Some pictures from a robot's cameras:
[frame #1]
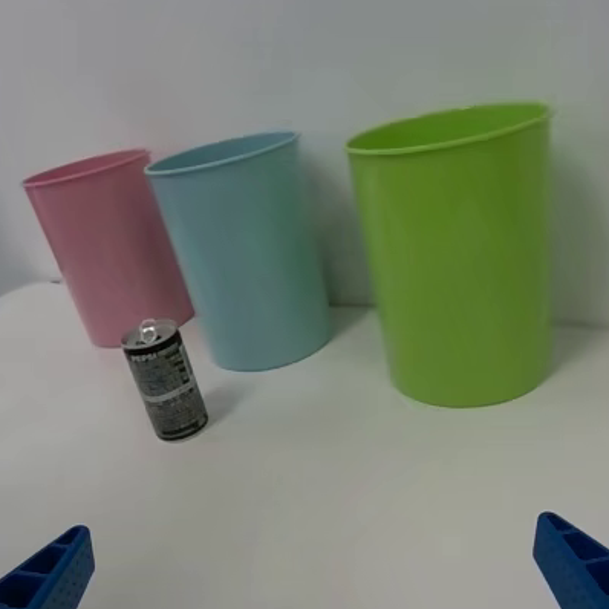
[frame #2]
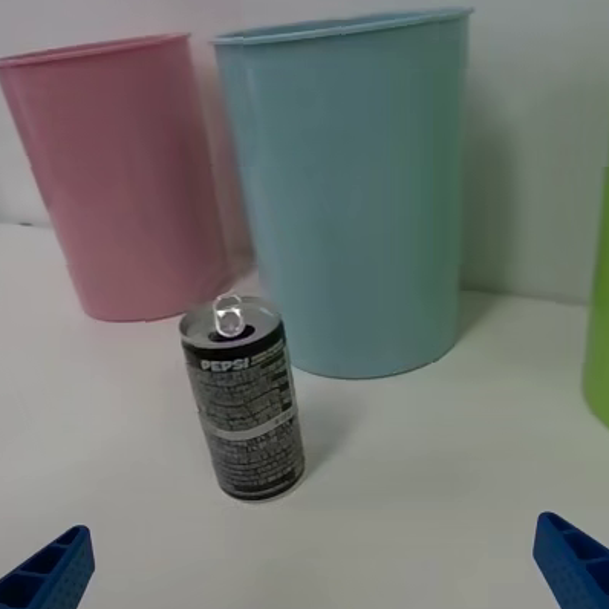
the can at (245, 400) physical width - 0.051 metres
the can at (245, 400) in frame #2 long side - 0.114 metres
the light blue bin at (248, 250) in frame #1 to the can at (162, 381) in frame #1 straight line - 0.157 metres
